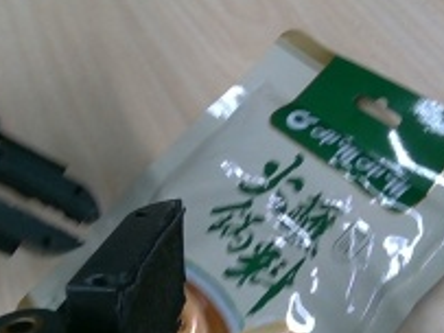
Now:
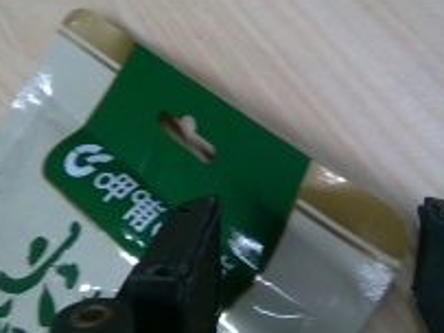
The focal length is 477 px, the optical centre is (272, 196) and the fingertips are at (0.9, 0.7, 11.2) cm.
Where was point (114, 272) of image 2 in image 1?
[332, 186]
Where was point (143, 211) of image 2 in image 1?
[348, 151]
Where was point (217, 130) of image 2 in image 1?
[403, 107]
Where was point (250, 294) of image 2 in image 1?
[428, 198]
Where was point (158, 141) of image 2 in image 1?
[354, 112]
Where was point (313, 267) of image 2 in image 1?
out of view
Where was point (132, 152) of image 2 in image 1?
[334, 117]
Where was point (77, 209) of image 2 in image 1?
[300, 146]
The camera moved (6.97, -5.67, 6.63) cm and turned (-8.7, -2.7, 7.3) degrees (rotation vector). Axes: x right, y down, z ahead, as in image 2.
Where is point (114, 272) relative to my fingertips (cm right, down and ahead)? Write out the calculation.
Match in image 1: (332, 186)
Lens distortion: small
With the camera's turn undone = (332, 186) rotated by (8.7, 2.7, -7.3) degrees = (350, 103)
Parallax in x = 350 - 114 = 236 px
Pixels from centre = 350 - 272 = 78 px
Depth = (focal length × move right - pixels from centre × move ahead) / parallax = (477 × 6.97 - 78 × 6.63) / 236 = (3324.69 - 517.14) / 236 = 2807.55 / 236 = 11.9 cm
Right of the camera = (x - centre x) × depth / focal length = (114 - 272) × 11.9 / 477 = -3.9 cm
Down from the camera = (y - centre y) × depth / focal length = (272 - 196) × 11.9 / 477 = 1.9 cm
Offset = (right, down, depth) - fingertips = (-3.9, 1.9, 11.9) - (0.9, 0.7, 11.2) = (-4.8, 1.2, 0.7) cm
Is that point where the fingertips would close? maybe
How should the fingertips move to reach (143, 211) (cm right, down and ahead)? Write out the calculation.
Match in image 1: (348, 151)
Lens distortion: small
With the camera's turn undone = (348, 151) rotated by (8.7, 2.7, -7.3) degrees = (362, 65)
Parallax in x = 362 - 143 = 219 px
Pixels from centre = 362 - 272 = 90 px
Depth = (focal length × move right - pixels from centre × move ahead) / parallax = (477 × 6.97 - 90 × 6.63) / 219 = (3324.69 - 596.7) / 219 = 2727.99 / 219 = 12.5 cm
Right of the camera = (x - centre x) × depth / focal length = (143 - 272) × 12.5 / 477 = -3.4 cm
Down from the camera = (y - centre y) × depth / focal length = (211 - 196) × 12.5 / 477 = 0.4 cm
Offset = (right, down, depth) - fingertips = (-3.4, 0.4, 12.5) - (0.9, 0.7, 11.2) = (-4.3, -0.3, 1.3) cm
Is that point where the fingertips would close? maybe
